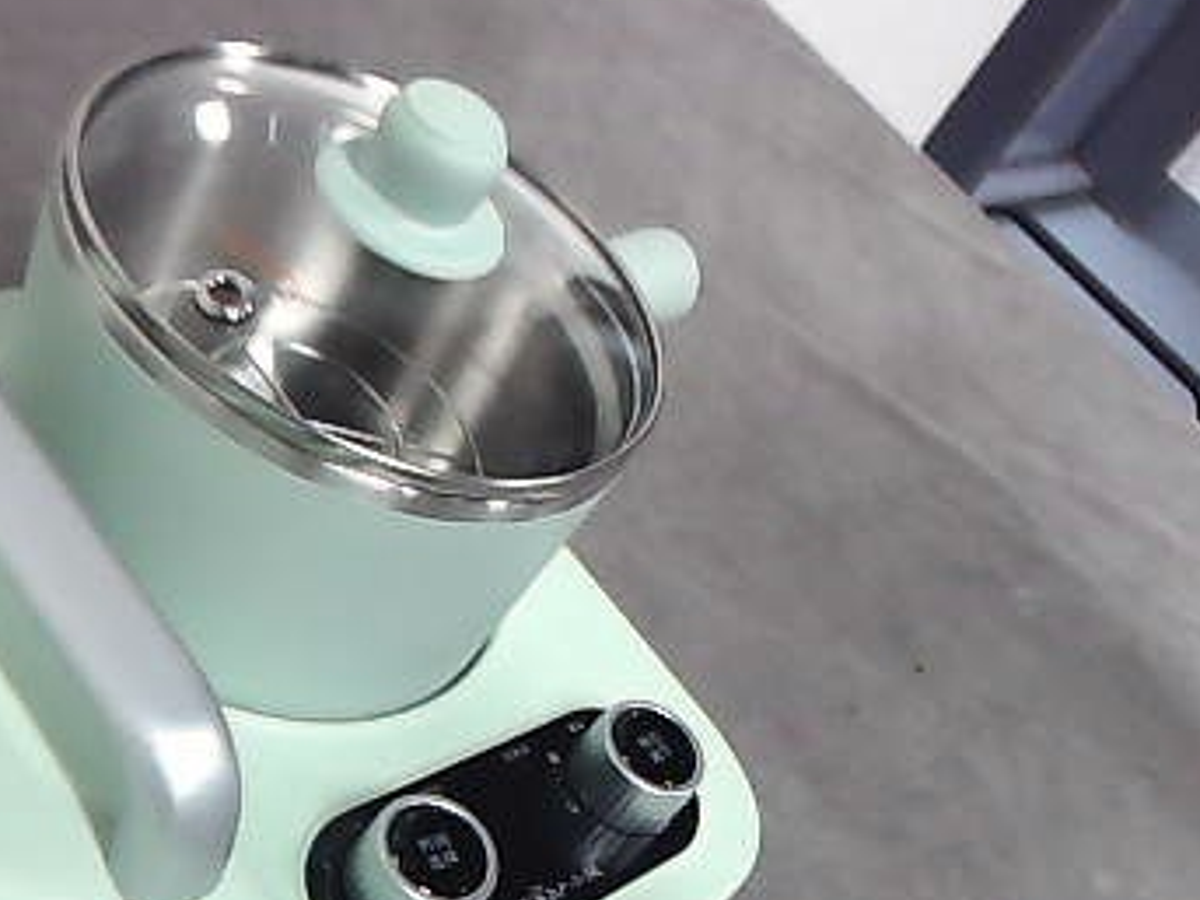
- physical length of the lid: 0.149 m
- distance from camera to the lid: 0.372 m
